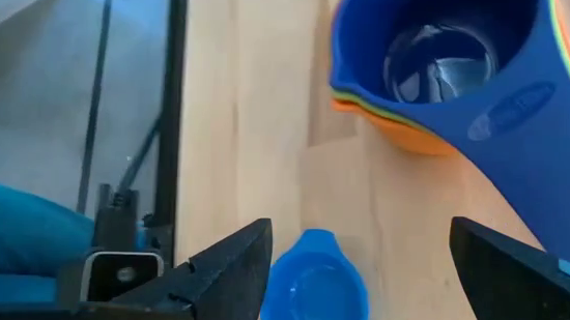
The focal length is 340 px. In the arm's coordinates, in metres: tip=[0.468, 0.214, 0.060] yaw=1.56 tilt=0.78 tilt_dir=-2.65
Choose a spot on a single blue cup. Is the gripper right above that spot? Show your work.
Single blue cup: pixel (317, 303)
Spot straight below the gripper: (409, 248)
Gap right in the picture ≈ -0.044 m
Gap up in the picture ≈ -0.026 m
Picture right, in the arm's axes = (cos(yaw), sin(yaw)) = (cos(1.56), sin(1.56)) = (0.011, 1.000)
Picture up, in the arm's axes = (-sin(yaw), cos(yaw)) = (-1.000, 0.011)
Move = gap right × picture right + gap up × picture up = -0.044 × (0.011, 1.000) + (-0.026) × (-1.000, 0.011) = (0.026, -0.044) m
Target = tip + move = (0.468, 0.214) + (0.026, -0.044) = (0.494, 0.170) m
Distance to move = √(0.026² + (-0.044)²) = 0.051 m
Lined up (within 0.02 m)? 0.051 ≥ 0.02, so no
